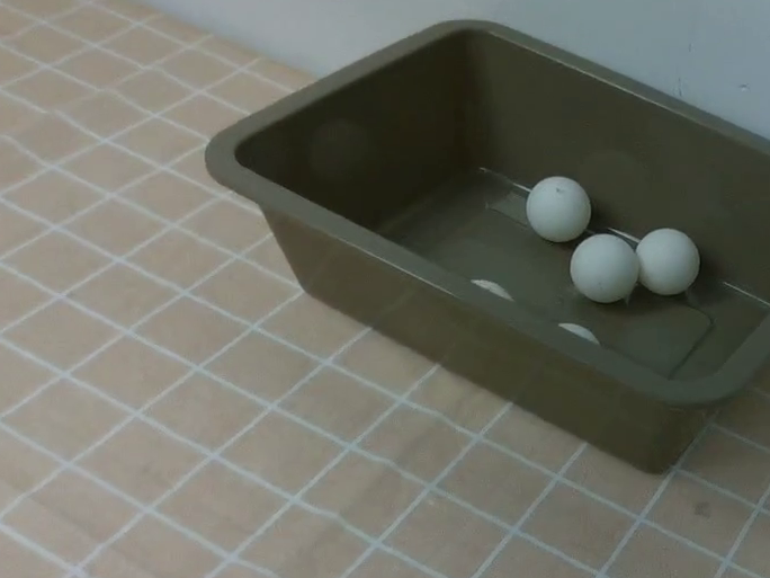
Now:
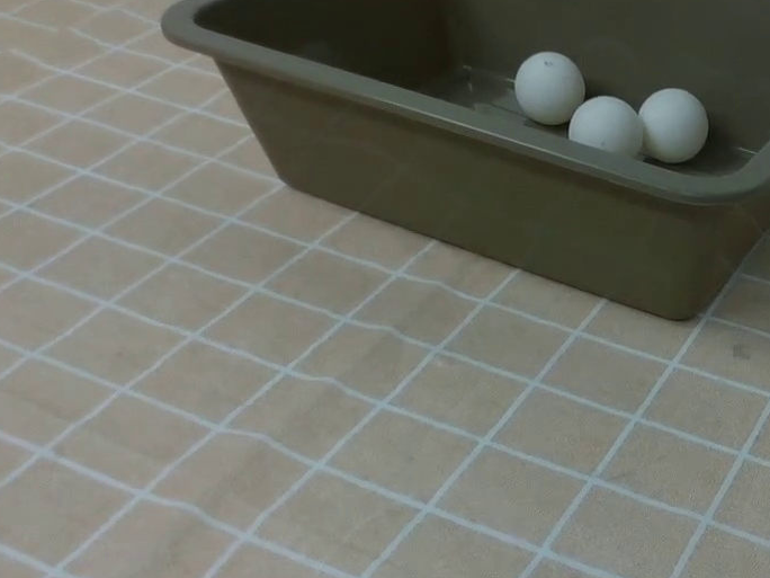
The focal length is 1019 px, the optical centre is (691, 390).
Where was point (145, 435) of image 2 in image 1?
[166, 561]
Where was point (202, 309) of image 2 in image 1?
[222, 426]
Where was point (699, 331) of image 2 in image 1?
[667, 484]
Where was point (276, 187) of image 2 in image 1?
[296, 293]
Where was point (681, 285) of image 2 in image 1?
[654, 451]
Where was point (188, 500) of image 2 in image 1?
out of view
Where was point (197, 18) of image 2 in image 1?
[237, 152]
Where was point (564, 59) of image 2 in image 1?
[575, 185]
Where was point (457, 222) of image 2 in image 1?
[459, 359]
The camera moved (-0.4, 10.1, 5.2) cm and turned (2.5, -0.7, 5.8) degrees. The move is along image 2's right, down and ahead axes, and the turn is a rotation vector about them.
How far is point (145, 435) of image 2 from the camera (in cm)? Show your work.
In image 1: (166, 561)
Lens distortion: small
Corrected for the turn = (166, 561) rotated by (-2.5, 0.7, -5.8) degrees = (199, 658)
Shift in y = 658 - 435 = 223 px
Pixels from centre = 658 - 390 = 268 px
Depth = (focal length × move down - pixels from centre × move ahead) / shift = (1019 × 10.1 - 268 × 5.2) / 223 = (10291.9 - 1393.6) / 223 = 8898.3 / 223 = 39.9 cm
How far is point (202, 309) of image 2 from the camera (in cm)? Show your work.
In image 1: (222, 426)
Lens distortion: small
Corrected for the turn = (222, 426) rotated by (-2.5, 0.7, -5.8) degrees = (244, 517)
Shift in y = 517 - 309 = 208 px
Pixels from centre = 517 - 390 = 127 px
Depth = (focal length × move down - pixels from centre × move ahead) / shift = (1019 × 10.1 - 127 × 5.2) / 208 = (10291.9 - 660.4) / 208 = 9631.5 / 208 = 46.3 cm
